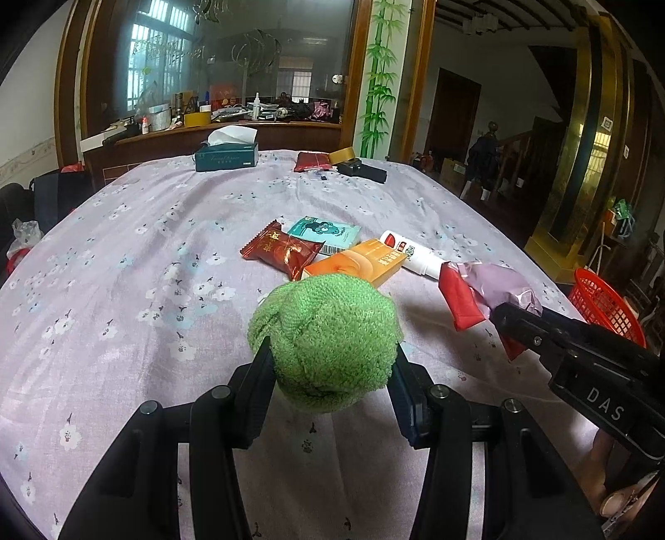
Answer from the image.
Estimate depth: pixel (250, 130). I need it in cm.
50.1
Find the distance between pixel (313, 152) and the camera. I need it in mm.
649
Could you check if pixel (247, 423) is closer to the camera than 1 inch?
nope
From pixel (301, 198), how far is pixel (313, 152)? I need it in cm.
32.6
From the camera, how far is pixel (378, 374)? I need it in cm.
9.1
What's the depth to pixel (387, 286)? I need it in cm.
24.5
